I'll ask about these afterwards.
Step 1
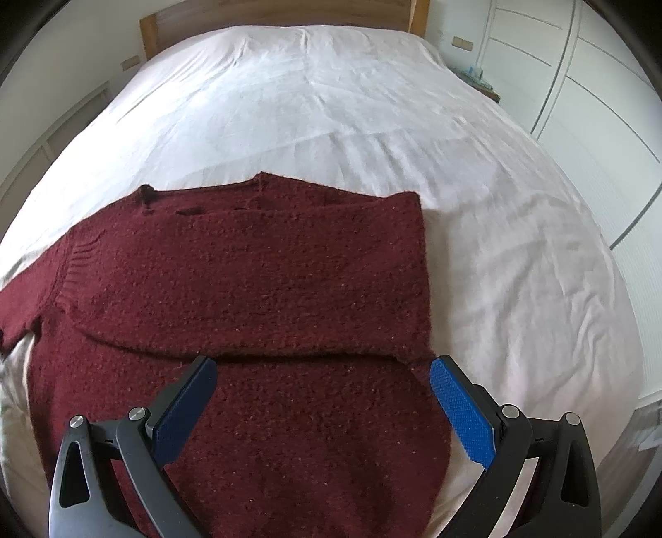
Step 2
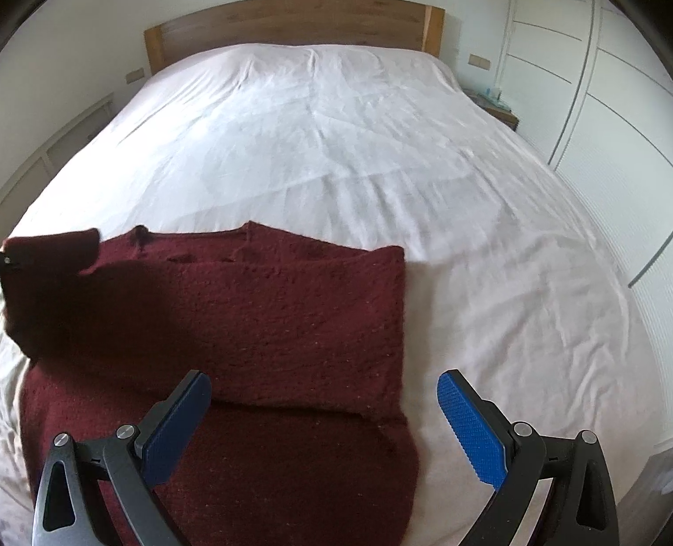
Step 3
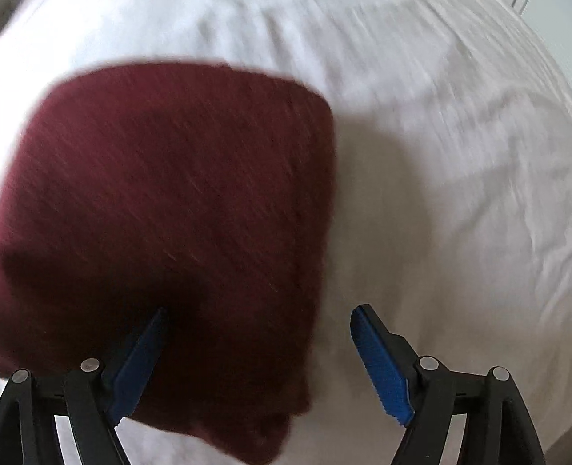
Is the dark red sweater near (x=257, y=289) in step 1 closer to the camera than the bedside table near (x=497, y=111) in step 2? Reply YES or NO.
YES
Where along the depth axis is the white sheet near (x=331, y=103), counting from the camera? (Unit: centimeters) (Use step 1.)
41.8 centimetres
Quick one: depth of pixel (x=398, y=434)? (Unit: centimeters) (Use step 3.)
15.2 centimetres
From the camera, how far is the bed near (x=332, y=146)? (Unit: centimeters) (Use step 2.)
46.4 centimetres
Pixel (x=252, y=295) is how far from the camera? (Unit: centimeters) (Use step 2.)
25.3 centimetres
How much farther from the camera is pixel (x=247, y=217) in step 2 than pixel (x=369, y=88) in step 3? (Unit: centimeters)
12.8 centimetres
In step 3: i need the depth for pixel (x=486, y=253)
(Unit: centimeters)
17.5 centimetres
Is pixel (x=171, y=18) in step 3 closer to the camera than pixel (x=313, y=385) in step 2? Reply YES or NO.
NO
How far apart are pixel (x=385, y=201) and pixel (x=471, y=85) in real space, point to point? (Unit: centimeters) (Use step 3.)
17.7 centimetres
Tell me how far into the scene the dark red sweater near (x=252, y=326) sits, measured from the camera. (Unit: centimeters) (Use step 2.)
23.4 centimetres
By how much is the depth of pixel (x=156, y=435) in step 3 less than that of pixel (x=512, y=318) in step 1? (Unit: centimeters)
5.3 centimetres
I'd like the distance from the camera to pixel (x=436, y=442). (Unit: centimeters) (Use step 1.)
15.6 centimetres
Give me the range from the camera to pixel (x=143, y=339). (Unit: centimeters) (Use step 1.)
17.9 centimetres
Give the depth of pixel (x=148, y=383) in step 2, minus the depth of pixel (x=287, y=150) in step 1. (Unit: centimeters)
-12.7 centimetres
